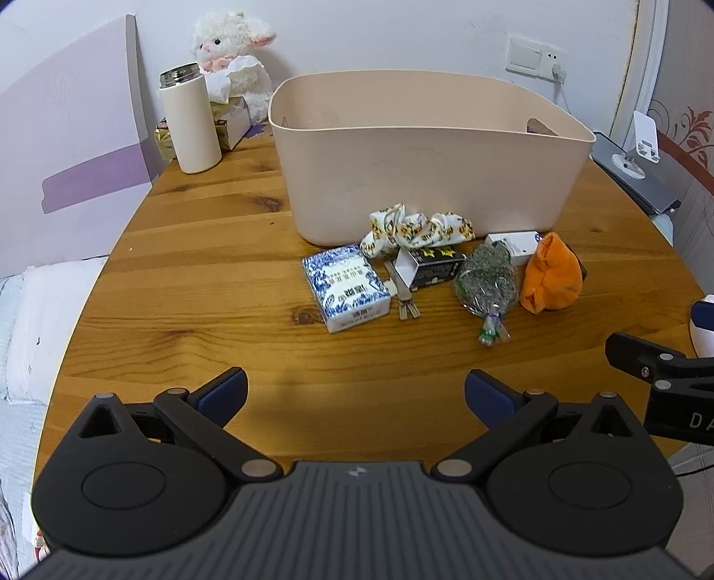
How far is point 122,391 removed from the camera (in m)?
0.200

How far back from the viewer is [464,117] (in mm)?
381

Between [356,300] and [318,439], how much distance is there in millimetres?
96

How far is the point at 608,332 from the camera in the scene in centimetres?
22.8

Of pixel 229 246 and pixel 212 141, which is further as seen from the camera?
pixel 212 141

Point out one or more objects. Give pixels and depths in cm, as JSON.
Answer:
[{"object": "beige plastic bin", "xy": [424, 147], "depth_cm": 21.2}, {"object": "black box", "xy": [435, 265], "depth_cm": 24.4}, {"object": "blue-and-white box", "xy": [346, 290], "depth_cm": 23.5}, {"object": "cream flask", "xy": [190, 122], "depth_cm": 35.4}, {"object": "orange plush", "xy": [551, 275], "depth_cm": 22.6}, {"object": "flowered cloth", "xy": [414, 229], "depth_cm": 22.7}]

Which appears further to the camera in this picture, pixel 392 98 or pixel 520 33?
pixel 520 33

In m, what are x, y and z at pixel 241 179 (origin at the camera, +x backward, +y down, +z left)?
(-0.390, -0.140, 0.148)

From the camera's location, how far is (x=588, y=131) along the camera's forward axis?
23.5cm

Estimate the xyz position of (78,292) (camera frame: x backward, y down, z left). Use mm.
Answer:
(-596, 8, 677)

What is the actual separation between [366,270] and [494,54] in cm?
64.5

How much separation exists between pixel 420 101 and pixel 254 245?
10.60 inches

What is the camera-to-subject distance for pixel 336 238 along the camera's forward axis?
27.9cm

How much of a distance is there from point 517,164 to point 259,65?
47.0 centimetres

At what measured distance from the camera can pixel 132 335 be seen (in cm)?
23.5

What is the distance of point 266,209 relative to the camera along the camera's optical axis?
0.340 m

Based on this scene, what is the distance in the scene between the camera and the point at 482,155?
219 mm

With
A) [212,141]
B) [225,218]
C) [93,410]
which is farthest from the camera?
[212,141]
